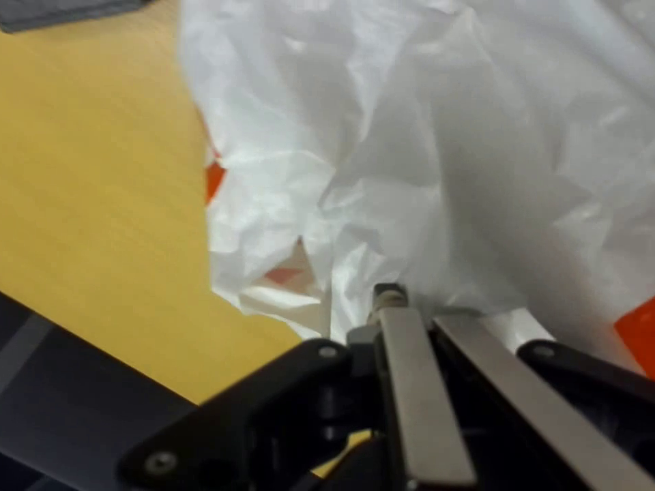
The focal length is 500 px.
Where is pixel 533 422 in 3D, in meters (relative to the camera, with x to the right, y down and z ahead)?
(0.036, 0.031, 0.090)

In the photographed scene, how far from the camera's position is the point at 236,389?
0.328 feet

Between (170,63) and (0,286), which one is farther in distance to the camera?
(0,286)

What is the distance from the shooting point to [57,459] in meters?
0.86

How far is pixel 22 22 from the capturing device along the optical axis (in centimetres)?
33.2

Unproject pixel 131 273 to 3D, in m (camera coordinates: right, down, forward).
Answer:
(-0.226, 0.033, 0.568)

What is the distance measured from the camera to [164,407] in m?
0.85

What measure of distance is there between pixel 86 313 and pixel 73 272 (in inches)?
3.52

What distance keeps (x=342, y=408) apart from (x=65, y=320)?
704mm

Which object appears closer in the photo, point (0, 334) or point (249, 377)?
point (249, 377)

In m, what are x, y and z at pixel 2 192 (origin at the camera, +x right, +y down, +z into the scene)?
(-0.353, -0.057, 0.532)

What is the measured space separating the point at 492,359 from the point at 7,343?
85.5cm

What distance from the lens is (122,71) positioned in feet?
1.23

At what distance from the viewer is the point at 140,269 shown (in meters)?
0.56

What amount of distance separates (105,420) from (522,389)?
2.959 ft

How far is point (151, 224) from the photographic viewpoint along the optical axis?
495mm

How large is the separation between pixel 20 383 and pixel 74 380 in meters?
0.08

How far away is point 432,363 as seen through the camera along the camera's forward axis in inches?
4.36

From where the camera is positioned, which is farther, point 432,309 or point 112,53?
point 112,53

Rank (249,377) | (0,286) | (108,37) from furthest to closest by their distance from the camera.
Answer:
(0,286) → (108,37) → (249,377)

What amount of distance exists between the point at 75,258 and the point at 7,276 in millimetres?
162

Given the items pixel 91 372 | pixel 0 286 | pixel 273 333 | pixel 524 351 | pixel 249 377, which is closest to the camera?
pixel 249 377

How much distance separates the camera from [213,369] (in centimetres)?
67.6
